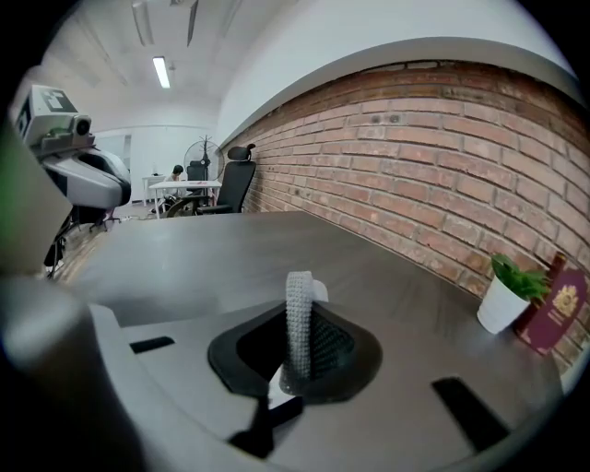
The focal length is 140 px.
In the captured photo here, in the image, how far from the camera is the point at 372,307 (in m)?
0.197

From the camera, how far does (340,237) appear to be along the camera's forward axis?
1.532 ft

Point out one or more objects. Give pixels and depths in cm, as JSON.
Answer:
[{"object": "pale waffle-textured cloth", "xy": [298, 323], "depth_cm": 8.5}]

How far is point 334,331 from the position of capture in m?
0.067

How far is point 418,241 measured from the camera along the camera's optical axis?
0.350 m

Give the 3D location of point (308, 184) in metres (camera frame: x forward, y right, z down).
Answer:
(0.715, 0.048, -0.247)

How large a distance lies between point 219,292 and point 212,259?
94 millimetres

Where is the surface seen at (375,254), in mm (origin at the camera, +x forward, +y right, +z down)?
(378, 225, 69)

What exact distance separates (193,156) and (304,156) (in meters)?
4.031

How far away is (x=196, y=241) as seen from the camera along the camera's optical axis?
0.974ft

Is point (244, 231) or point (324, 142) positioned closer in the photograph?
point (244, 231)

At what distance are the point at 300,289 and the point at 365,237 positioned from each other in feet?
1.556

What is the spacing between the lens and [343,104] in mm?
475

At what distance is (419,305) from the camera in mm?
200

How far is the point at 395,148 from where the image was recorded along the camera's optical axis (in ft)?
1.199

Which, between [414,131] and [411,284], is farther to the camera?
[414,131]

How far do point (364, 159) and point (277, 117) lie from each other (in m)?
0.849

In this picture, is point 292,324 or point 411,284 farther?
point 411,284
